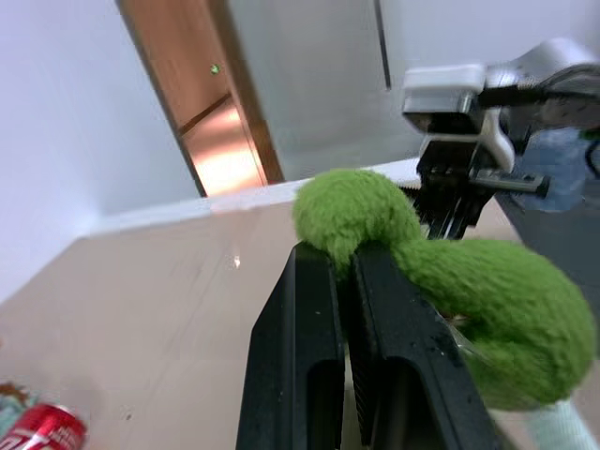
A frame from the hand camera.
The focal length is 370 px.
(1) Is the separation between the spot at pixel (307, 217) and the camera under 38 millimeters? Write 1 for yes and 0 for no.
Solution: 0
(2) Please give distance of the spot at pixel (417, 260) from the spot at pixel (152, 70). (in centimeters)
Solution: Around 112.3 centimeters, point to point.
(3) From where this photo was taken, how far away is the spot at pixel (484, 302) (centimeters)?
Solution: The camera is 7.7 centimeters from the spot at pixel (484, 302).
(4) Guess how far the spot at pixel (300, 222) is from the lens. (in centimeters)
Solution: It's 8.9 centimeters away.
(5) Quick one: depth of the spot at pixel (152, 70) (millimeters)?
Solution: I'd estimate 1021 millimeters.
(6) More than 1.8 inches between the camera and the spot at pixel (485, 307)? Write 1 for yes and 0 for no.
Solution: 1
